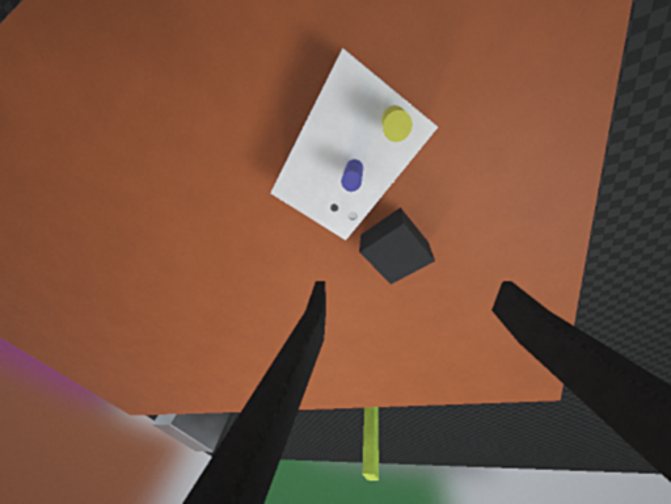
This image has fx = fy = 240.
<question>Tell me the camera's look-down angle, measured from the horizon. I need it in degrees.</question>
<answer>55</answer>
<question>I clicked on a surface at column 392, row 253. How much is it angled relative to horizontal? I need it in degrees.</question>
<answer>0</answer>
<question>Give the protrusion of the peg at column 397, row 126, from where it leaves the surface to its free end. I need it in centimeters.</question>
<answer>5</answer>
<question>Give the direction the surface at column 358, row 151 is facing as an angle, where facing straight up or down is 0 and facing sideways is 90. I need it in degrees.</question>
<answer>1</answer>
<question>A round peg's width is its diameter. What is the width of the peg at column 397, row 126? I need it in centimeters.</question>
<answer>2</answer>
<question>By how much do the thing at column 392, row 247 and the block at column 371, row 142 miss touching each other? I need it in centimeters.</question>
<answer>3</answer>
